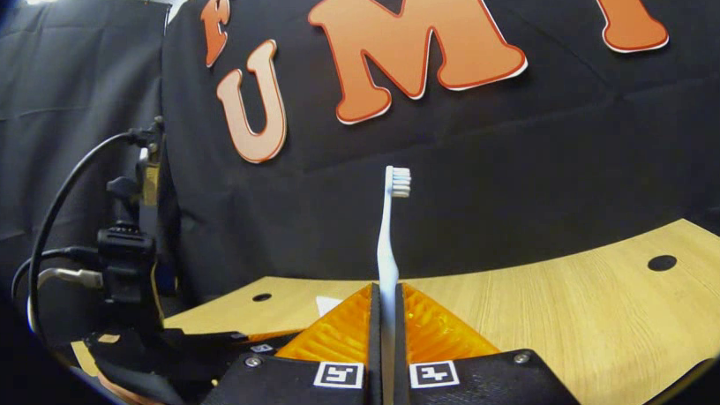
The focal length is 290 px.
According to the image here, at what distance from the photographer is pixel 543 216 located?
0.41m

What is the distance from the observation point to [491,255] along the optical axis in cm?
48.9

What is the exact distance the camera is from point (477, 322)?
1.197 feet

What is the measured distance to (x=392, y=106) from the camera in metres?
0.47

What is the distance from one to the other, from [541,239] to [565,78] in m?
0.32

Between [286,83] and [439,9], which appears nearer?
[439,9]

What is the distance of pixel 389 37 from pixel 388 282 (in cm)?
45.8

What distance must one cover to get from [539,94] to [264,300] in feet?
2.45

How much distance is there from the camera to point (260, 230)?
759 millimetres

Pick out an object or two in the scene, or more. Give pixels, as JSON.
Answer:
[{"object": "white toothbrush", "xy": [387, 236]}]

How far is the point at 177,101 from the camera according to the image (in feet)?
2.46

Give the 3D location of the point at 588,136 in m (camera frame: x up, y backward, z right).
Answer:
(0.104, -0.326, 0.356)

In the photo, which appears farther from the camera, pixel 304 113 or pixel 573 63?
pixel 304 113

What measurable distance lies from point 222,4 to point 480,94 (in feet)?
2.69

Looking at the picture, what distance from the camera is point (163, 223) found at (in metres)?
0.77

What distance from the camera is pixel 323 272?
27.31 inches

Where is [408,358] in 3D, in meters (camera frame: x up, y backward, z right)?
(-0.059, -0.079, 0.014)

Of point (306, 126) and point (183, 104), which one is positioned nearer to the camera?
point (306, 126)
